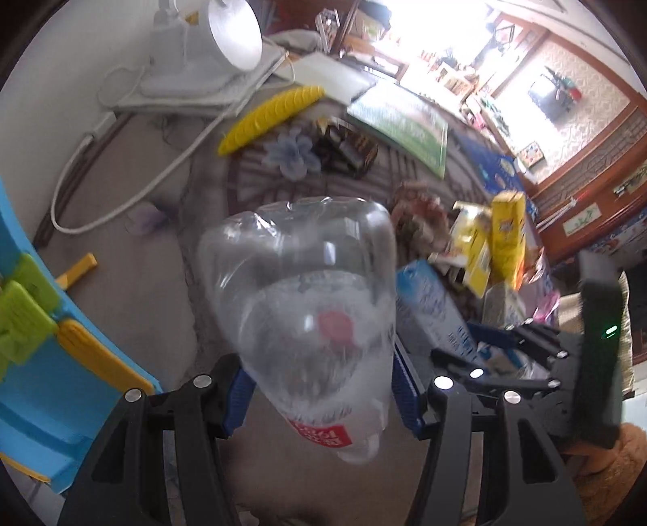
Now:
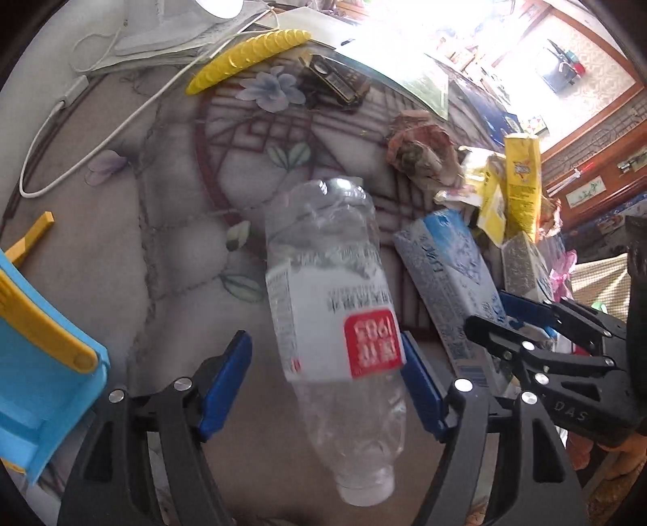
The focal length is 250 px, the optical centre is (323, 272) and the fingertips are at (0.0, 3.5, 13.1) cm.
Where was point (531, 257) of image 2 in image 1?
[506, 301]
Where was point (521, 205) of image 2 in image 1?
[504, 258]
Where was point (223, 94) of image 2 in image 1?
[250, 158]
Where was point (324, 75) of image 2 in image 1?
[337, 143]
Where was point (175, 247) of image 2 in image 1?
[218, 300]
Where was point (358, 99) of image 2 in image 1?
[366, 166]
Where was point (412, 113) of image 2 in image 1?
[412, 184]
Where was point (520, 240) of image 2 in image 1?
[501, 288]
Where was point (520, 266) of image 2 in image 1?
[496, 308]
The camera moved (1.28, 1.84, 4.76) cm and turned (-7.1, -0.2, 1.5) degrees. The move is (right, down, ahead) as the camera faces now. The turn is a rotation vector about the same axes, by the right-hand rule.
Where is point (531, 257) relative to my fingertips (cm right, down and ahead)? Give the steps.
Match in image 1: (506, 301)
Lens distortion: too large to triangulate
Depth by eye ≈ 18.0 cm
Right of the camera ≈ 20.2 cm
Down from the camera ≈ -1.5 cm
Offset = (right, down, depth) − fingertips = (20.2, -1.5, 18.0) − (0.0, 3.5, 13.1) = (20.2, -5.0, 4.9) cm
Would the fingertips close on that exact spot? no
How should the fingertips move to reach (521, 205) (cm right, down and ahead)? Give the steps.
Match in image 1: (504, 258)
Lens distortion: too large to triangulate
Depth by eye ≈ 20.1 cm
Right of the camera ≈ 21.6 cm
Down from the camera ≈ -7.4 cm
Offset = (right, down, depth) − fingertips = (21.6, -7.4, 20.1) − (0.0, 3.5, 13.1) = (21.6, -10.9, 7.0) cm
Would the fingertips close on that exact spot? no
